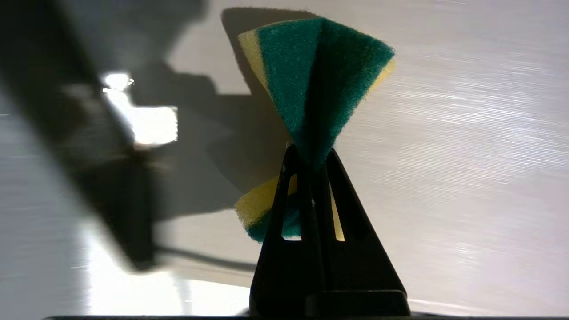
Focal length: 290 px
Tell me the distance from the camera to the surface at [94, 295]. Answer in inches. 8.8 inches
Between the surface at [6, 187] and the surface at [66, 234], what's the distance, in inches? 1.8 inches
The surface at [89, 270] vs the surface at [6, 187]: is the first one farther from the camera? yes
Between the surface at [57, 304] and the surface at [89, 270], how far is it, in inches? 1.4 inches
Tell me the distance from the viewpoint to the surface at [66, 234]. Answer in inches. 7.8 inches
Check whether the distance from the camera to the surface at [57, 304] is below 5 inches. no
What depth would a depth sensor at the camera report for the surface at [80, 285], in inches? 8.5 inches
